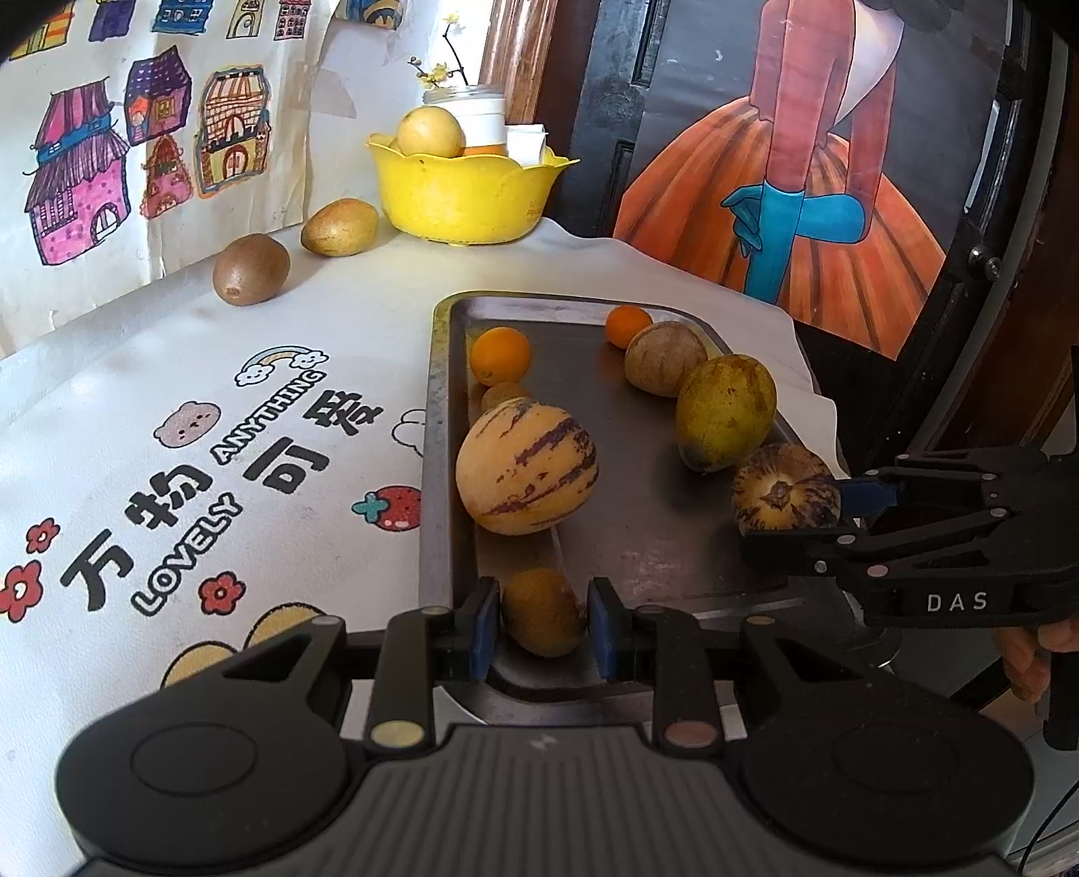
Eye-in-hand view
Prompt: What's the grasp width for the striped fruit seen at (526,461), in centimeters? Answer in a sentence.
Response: Measured across, the striped fruit seen at (526,461) comes to 5.1 cm.

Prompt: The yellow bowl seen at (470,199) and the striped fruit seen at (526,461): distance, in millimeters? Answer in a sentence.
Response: A string stretched from the yellow bowl seen at (470,199) to the striped fruit seen at (526,461) would measure 339 mm.

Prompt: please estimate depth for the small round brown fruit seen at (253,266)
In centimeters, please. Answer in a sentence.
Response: The z-distance from the camera to the small round brown fruit seen at (253,266) is 29.0 cm.

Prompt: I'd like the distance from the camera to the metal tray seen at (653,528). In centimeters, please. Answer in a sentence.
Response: The metal tray seen at (653,528) lies at roughly 21.6 cm from the camera.

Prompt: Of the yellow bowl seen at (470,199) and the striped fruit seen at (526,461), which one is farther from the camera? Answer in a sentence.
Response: Depth comparison of the striped fruit seen at (526,461) and the yellow bowl seen at (470,199): the farther is the yellow bowl.

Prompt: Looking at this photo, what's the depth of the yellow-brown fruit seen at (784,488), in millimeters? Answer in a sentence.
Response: The yellow-brown fruit seen at (784,488) sits 187 mm from the camera.

